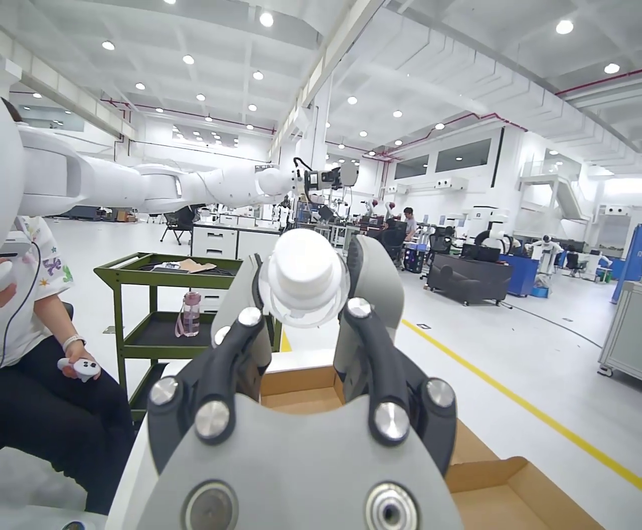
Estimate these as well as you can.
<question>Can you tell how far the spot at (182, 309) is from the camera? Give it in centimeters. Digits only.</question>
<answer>112.4</answer>
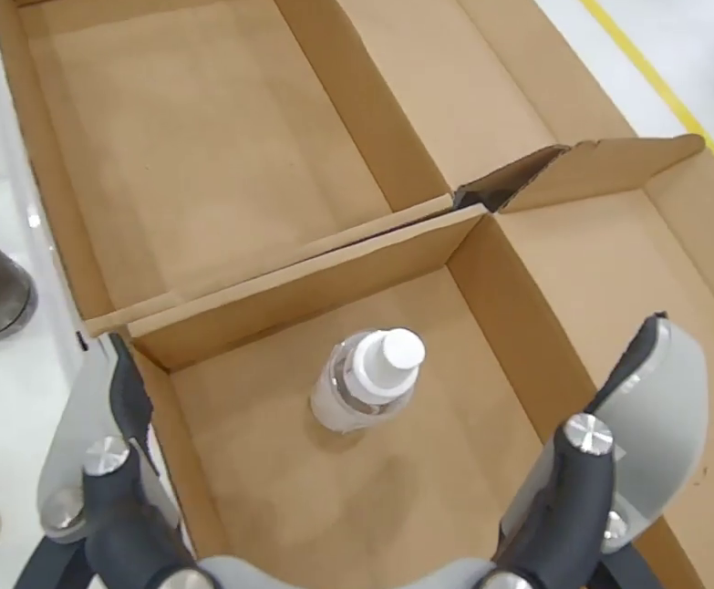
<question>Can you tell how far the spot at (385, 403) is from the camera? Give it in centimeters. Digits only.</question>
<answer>17.4</answer>
